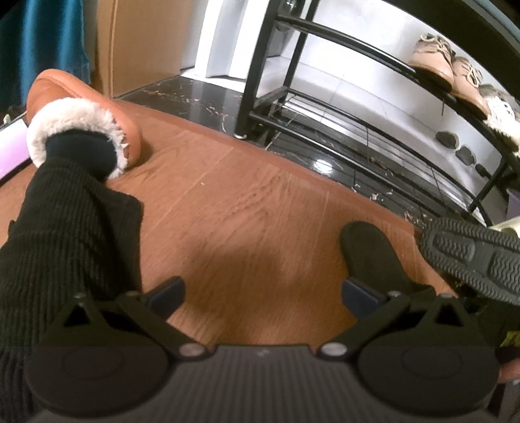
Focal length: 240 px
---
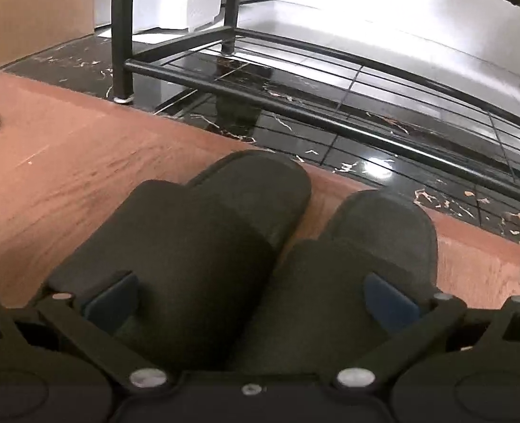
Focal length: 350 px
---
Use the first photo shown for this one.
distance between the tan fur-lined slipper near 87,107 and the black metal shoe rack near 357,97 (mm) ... 1266
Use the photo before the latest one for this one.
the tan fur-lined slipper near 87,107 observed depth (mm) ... 229
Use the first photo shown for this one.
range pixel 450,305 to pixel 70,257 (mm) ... 226
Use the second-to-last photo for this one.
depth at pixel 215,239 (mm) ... 288
